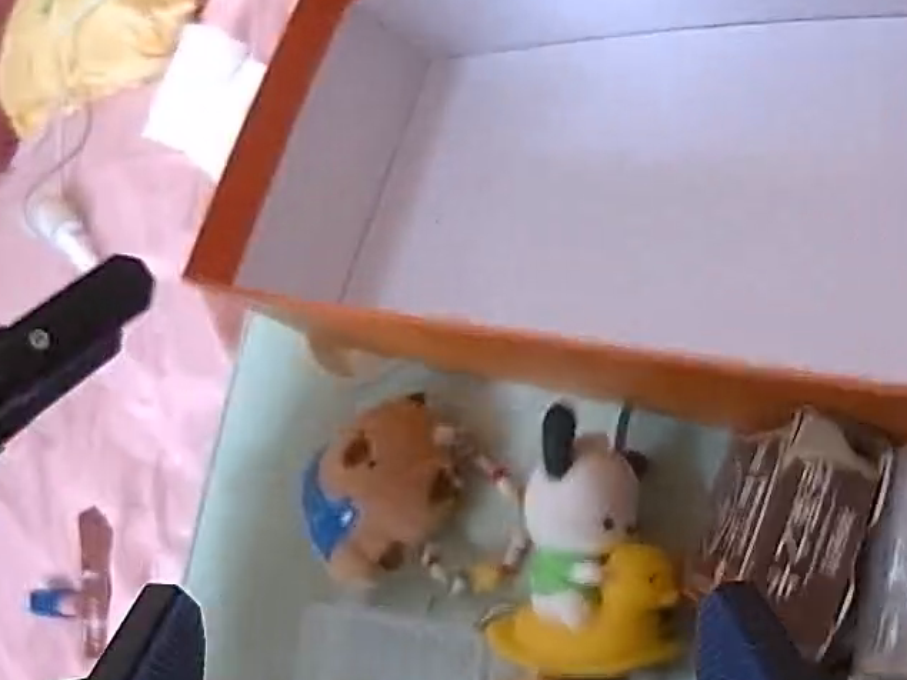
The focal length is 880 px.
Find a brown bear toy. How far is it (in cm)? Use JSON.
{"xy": [379, 489], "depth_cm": 24.9}
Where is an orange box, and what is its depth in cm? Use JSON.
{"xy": [697, 140], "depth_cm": 24.4}
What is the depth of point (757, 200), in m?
0.225
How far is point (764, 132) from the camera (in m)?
0.229
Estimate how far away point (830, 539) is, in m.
0.143
